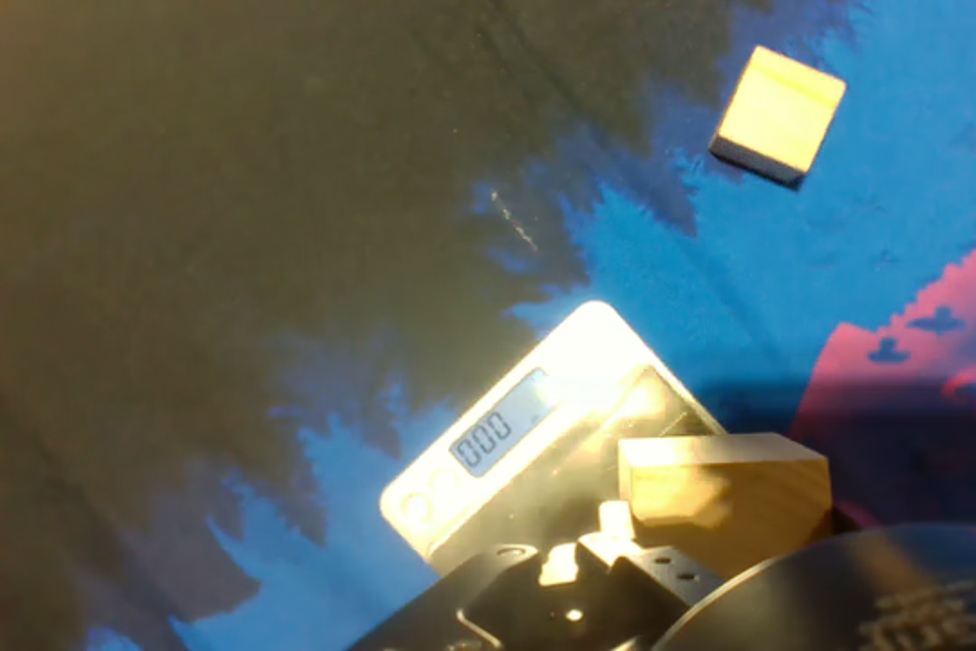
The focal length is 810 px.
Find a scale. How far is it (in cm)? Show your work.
Pixel: (512, 480)
Endpoints: (434, 569), (659, 362)
Apparent span = sqrt((659 - 434)**2 + (569 - 362)**2) = 306 px
True span ~ 10.3 cm
Depth = focal length * true span / apparent span = 810 * 10.3 / 306 = 27.3 cm
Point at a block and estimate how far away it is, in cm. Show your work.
Pixel: (785, 100)
Endpoints: (754, 170), (800, 64)
Apparent span = sqrt((800 - 754)**2 + (170 - 64)**2) = 116 px
True span ~ 3.5 cm
Depth = focal length * true span / apparent span = 810 * 3.5 / 116 = 24.4 cm
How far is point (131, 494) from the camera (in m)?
0.29
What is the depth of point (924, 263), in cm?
28.2
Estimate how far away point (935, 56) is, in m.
0.28
